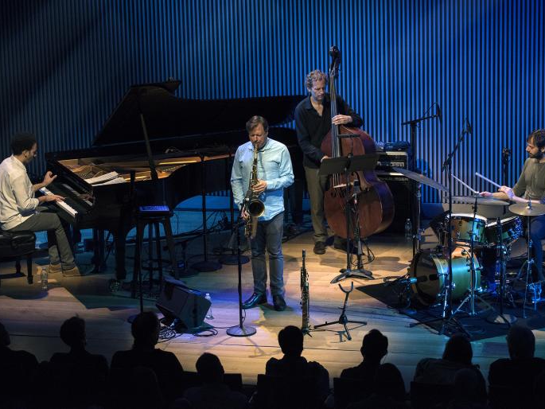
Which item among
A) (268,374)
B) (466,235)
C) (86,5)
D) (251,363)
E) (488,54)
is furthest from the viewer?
(86,5)

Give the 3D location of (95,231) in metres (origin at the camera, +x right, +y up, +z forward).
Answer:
(-1.78, -0.27, 15.37)

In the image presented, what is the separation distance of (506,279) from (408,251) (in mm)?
3788

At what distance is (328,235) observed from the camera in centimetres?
1853

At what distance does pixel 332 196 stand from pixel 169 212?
2.76 meters

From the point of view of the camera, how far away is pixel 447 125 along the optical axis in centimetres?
2048

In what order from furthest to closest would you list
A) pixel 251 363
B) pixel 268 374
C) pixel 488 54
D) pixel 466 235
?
pixel 488 54
pixel 466 235
pixel 251 363
pixel 268 374

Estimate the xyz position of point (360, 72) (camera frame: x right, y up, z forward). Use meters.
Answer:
(1.21, 1.83, 21.15)

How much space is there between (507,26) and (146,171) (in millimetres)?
5920

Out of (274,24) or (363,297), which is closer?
(363,297)

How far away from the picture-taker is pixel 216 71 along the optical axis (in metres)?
22.6

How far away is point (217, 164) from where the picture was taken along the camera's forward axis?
1647 cm

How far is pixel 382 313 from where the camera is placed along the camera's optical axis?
41.5 ft

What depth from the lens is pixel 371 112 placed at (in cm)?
2121

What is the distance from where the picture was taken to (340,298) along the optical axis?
531 inches

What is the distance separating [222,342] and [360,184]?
13.0 ft

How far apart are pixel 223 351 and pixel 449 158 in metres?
2.16

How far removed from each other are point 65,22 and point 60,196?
379 inches

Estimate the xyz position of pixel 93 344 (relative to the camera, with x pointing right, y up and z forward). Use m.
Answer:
(-1.36, -1.06, 11.57)

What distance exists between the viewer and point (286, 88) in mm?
21953

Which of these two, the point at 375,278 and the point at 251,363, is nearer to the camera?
the point at 251,363

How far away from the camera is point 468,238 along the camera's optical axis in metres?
12.8
